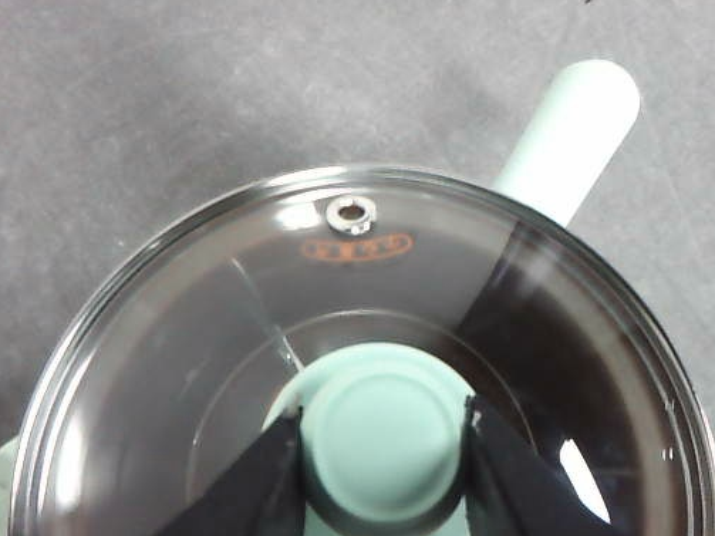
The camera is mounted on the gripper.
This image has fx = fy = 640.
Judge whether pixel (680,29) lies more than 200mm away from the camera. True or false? True
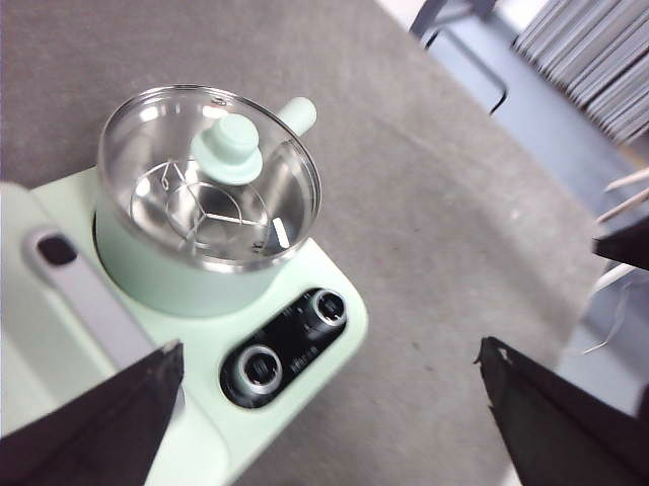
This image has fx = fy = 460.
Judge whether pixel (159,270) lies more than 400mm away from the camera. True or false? False
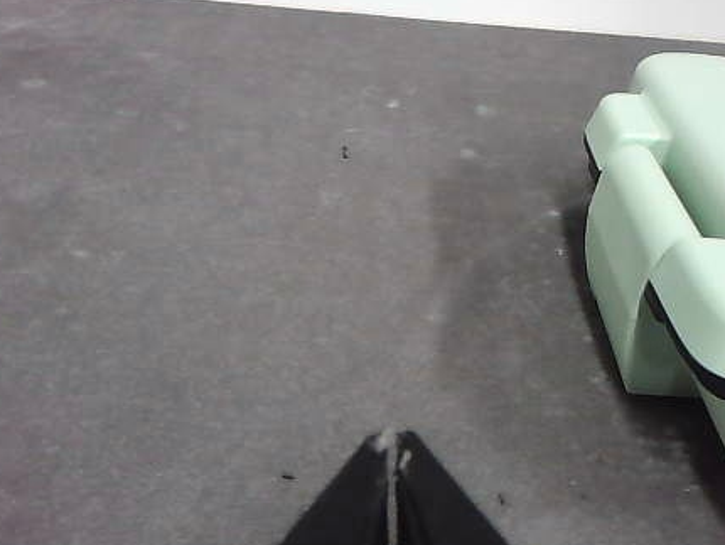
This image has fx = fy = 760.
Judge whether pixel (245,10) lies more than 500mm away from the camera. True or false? True
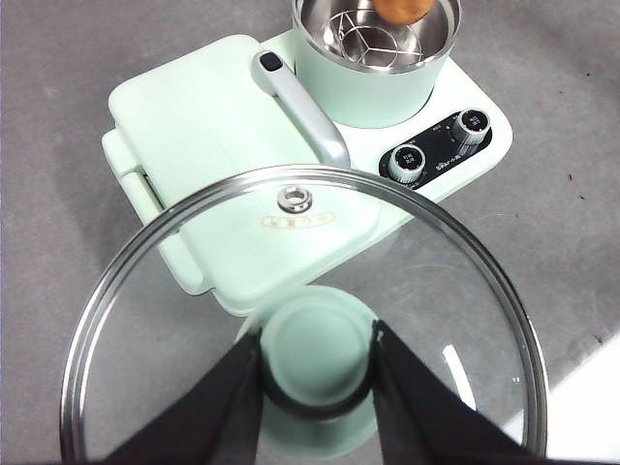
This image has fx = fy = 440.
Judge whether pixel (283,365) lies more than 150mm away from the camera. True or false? False
